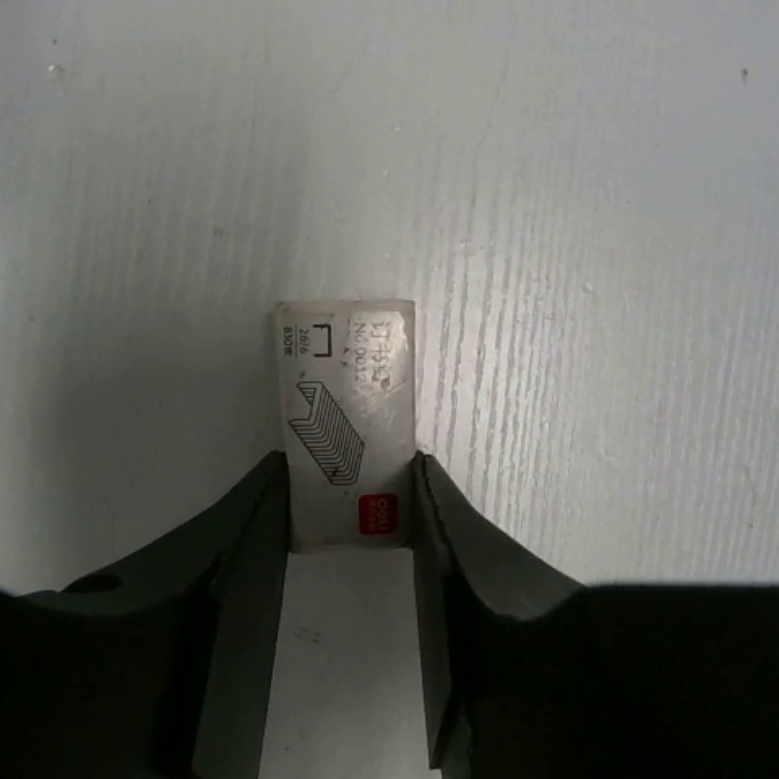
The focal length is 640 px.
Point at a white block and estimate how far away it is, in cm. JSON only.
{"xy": [348, 406], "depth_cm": 13.6}
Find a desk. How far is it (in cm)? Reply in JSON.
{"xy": [640, 195], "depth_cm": 15.3}
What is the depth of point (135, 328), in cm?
14.7
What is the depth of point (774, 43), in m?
0.153
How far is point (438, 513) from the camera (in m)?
0.108
